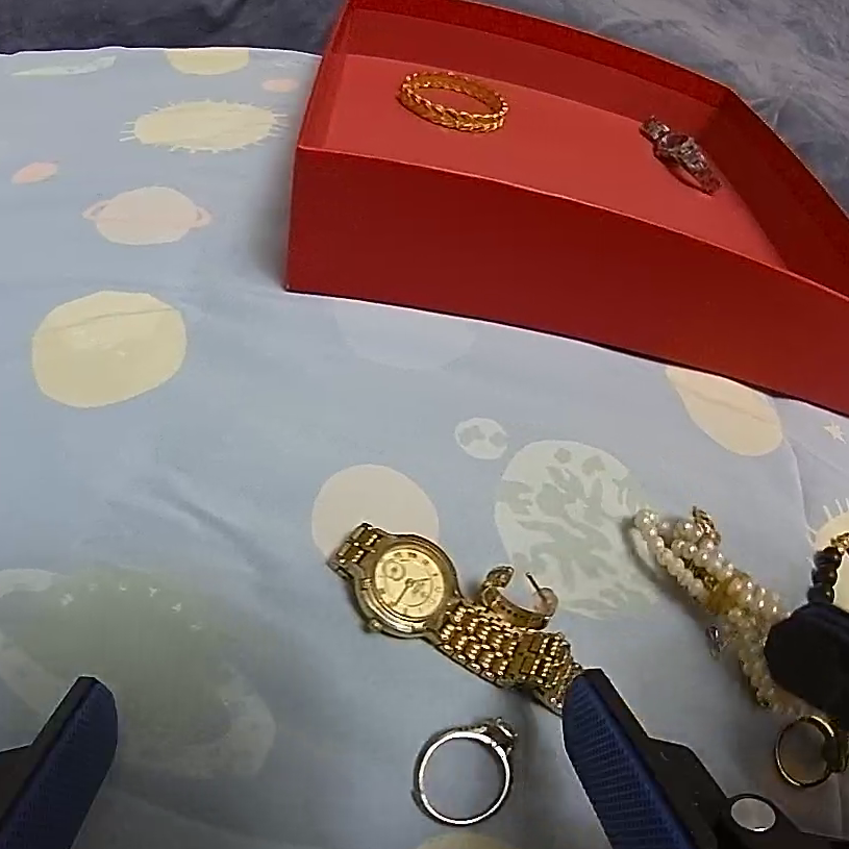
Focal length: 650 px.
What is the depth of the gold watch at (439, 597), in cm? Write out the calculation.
Real size ≈ 5.7 cm
Opposite edges: (335, 551), (572, 657)
Size in the image = √((572 - 335)² + (657 - 551)²) = 260 px
Depth = focal length × real size / size in the image = 650 × 5.7 / 260 = 14.2 cm
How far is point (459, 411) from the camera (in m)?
0.170
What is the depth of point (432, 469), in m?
0.159
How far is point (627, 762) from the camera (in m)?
0.085
